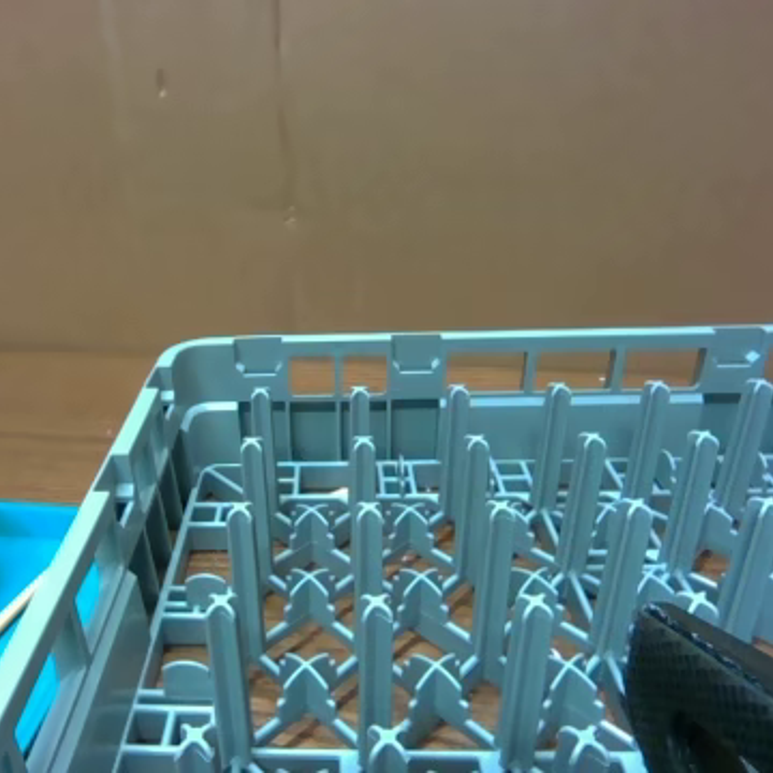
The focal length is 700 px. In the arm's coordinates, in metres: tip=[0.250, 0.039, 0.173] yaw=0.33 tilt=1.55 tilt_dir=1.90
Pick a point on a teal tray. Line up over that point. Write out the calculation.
Teal tray: pixel (16, 527)
Where the gripper would land: below the picture
Gap right in the picture: about -0.176 m
Gap up in the picture: about 0.266 m
Picture right, in the arm's axes = (cos(yaw), sin(yaw)) = (cos(0.33), sin(0.33)) = (0.946, 0.324)
Picture up, in the arm's axes = (-sin(yaw), cos(yaw)) = (-0.324, 0.946)
Move = gap right * picture right + gap up * picture up = -0.176 * (0.946, 0.324) + 0.266 * (-0.324, 0.946) = (-0.253, 0.195) m
Target = tip + move = (0.250, 0.039) + (-0.253, 0.195) = (-0.003, 0.234) m
Distance to move = sqrt((-0.253)^2 + 0.195^2) = 0.319 m
Already lined up (within 0.02 m)? 0.319 >= 0.02, so no
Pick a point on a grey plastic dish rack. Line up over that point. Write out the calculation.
Grey plastic dish rack: pixel (746, 479)
Where the gripper would land: below the picture
Gap right in the picture: about 0.245 m
Gap up in the picture: about 0.254 m
Picture right, in the arm's axes = (cos(yaw), sin(yaw)) = (cos(0.33), sin(0.33)) = (0.946, 0.324)
Picture up, in the arm's axes = (-sin(yaw), cos(yaw)) = (-0.324, 0.946)
Move = gap right * picture right + gap up * picture up = 0.245 * (0.946, 0.324) + 0.254 * (-0.324, 0.946) = (0.149, 0.320) m
Target = tip + move = (0.250, 0.039) + (0.149, 0.320) = (0.399, 0.359) m
Distance to move = sqrt(0.149^2 + 0.320^2) = 0.353 m
Already lined up (within 0.02 m)? 0.353 >= 0.02, so no
